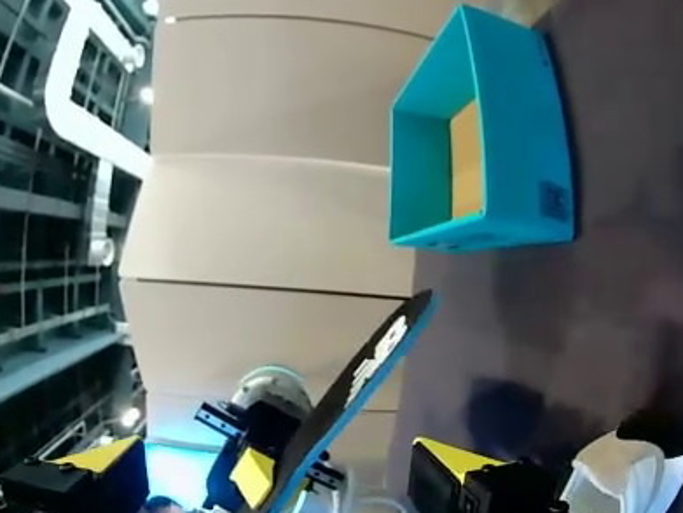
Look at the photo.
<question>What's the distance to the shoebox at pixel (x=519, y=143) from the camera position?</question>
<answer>377 millimeters.</answer>
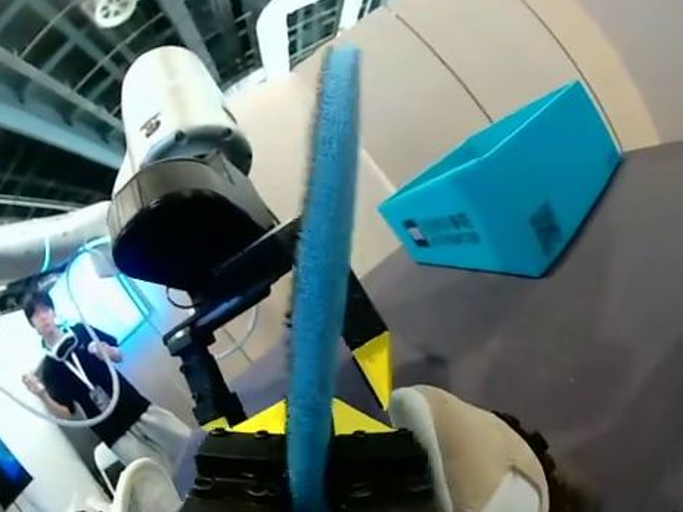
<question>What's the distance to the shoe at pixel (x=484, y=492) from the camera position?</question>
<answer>61 millimeters.</answer>
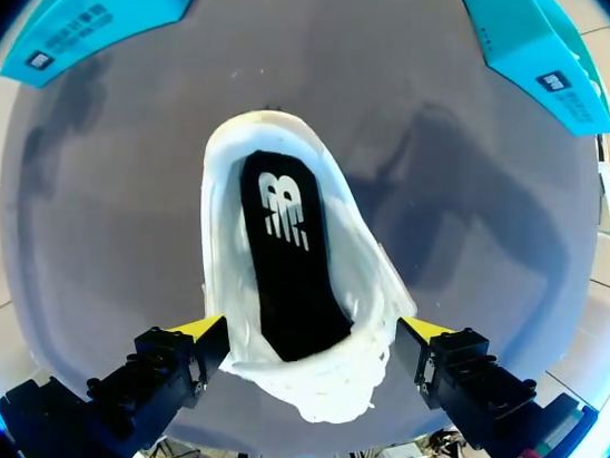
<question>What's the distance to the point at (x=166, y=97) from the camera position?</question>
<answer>182 millimeters.</answer>
